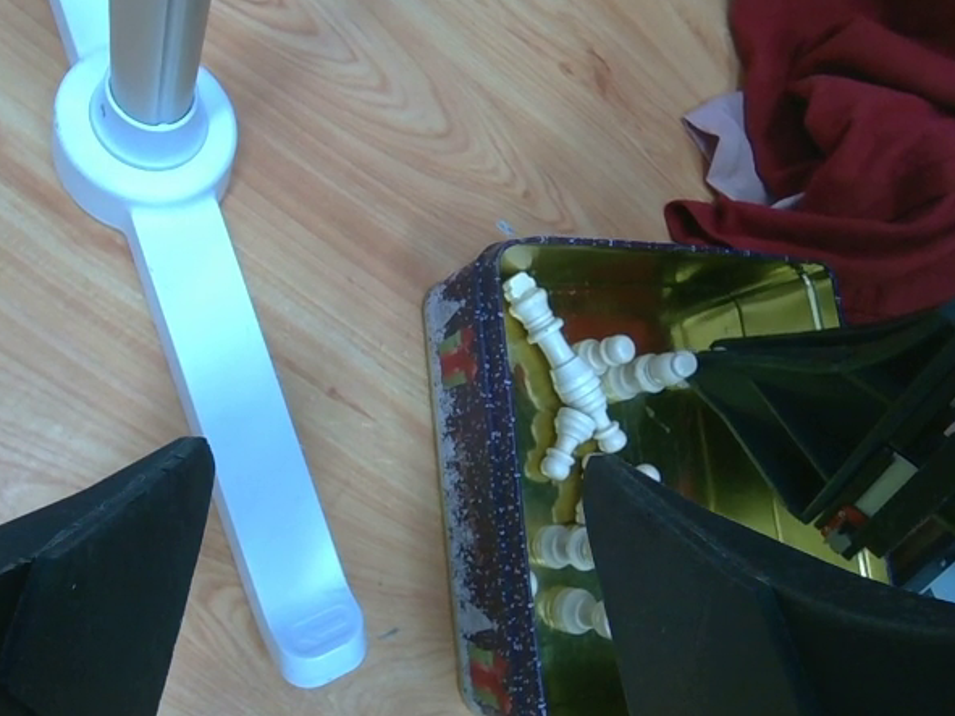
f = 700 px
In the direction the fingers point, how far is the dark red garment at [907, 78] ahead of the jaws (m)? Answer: 0.224 metres
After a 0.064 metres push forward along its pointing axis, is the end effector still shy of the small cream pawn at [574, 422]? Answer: yes
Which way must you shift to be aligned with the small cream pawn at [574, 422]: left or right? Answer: right
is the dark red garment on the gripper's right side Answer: yes
